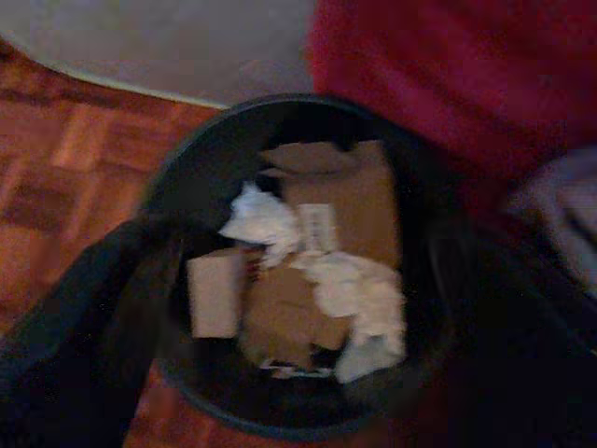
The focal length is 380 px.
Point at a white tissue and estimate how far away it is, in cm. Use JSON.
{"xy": [262, 219], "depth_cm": 45.3}
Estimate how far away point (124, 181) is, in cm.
64.1
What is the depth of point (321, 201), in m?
0.43
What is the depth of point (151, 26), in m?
0.49
